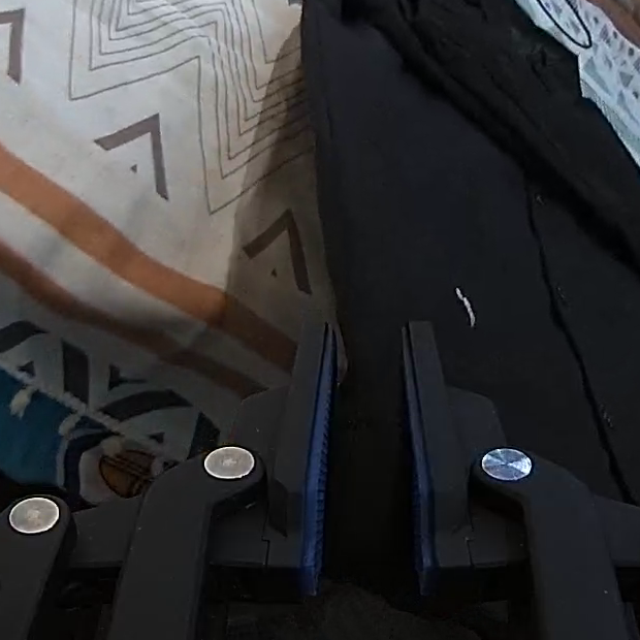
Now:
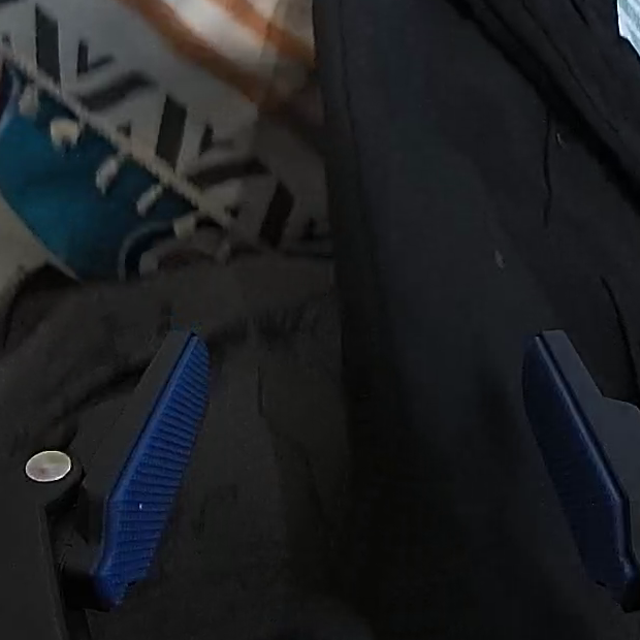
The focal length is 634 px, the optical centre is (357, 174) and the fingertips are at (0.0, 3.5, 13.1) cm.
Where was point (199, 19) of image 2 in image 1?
[71, 276]
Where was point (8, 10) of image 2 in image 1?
out of view
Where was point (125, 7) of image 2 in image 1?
out of view
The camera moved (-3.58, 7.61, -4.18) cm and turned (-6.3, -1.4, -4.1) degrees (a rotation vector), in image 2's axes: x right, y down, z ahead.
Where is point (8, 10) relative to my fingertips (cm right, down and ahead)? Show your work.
Same point in image 1: out of view, so can't triangulate
Depth ≈ 26.5 cm
Right of the camera ≈ -16.8 cm
Down from the camera ≈ -7.9 cm
From the fingertips = (right, down, depth) - fingertips = (-16.8, -7.9, 26.5) - (0.0, 3.5, 13.1) = (-16.8, -11.4, 13.4) cm
Between the fingers? no
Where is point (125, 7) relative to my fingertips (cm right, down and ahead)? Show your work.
Same point in image 1: out of view, so can't triangulate
Depth ≈ 26.2 cm
Right of the camera ≈ -10.3 cm
Down from the camera ≈ -7.4 cm
From the fingertips = (right, down, depth) - fingertips = (-10.3, -7.4, 26.2) - (0.0, 3.5, 13.1) = (-10.3, -10.9, 13.1) cm
Between the fingers? no
